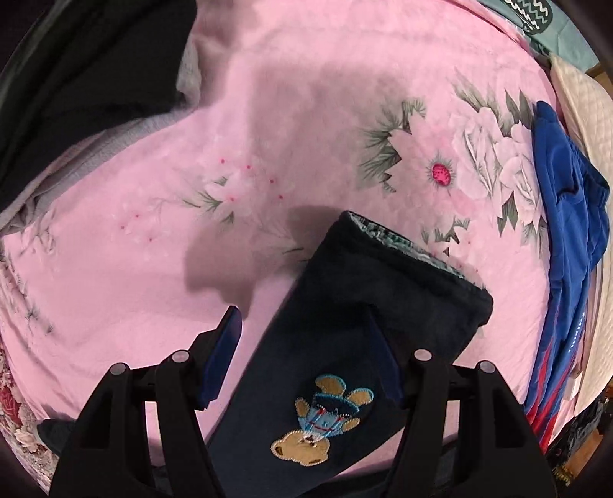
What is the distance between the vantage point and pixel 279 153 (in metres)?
0.117

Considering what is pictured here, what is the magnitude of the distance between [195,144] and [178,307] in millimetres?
93

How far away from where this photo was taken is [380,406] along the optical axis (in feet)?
0.392

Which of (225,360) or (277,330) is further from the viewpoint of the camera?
(277,330)

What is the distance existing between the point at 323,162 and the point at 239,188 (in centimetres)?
4.6

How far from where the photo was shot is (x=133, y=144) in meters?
0.107

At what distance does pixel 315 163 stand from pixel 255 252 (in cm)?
5.7

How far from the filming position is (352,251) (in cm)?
11.5

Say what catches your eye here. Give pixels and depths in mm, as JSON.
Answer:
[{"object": "leg hem", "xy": [406, 268], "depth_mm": 117}]

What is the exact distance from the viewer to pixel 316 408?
119mm

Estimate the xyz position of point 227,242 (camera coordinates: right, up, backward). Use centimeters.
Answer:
(-4.1, 0.4, -11.9)

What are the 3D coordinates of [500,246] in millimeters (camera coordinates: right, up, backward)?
(149, 2, -133)

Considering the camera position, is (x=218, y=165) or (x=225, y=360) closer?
(x=225, y=360)

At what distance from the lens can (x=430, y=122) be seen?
0.120m

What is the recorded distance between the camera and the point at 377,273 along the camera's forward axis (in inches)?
4.60

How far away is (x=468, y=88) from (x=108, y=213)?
0.276 m

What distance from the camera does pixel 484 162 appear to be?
0.413 feet

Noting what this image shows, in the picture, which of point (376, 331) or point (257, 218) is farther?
point (257, 218)
